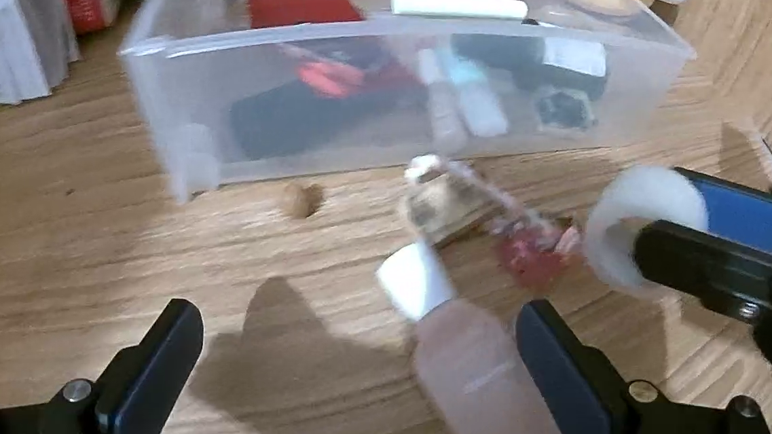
<question>To line the small brown nut located at x=297, y=200 up vertically with the white cap located at x=413, y=279 in the picture, must the small brown nut located at x=297, y=200 slide to the right?</question>
<answer>Yes.</answer>
<question>If objects are stored in an array ordered by image column, with index 0 at the left, which gets the last index: the small brown nut located at x=297, y=200 or the white cap located at x=413, y=279?</question>
<answer>The white cap.</answer>
